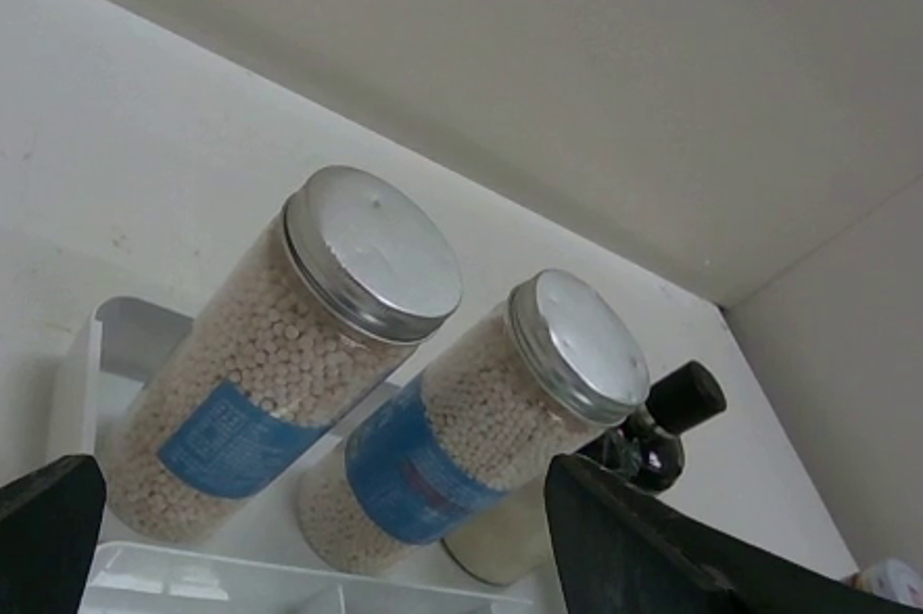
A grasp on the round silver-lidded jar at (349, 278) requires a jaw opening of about 5 cm.
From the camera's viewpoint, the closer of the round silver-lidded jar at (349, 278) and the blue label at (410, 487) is the round silver-lidded jar.
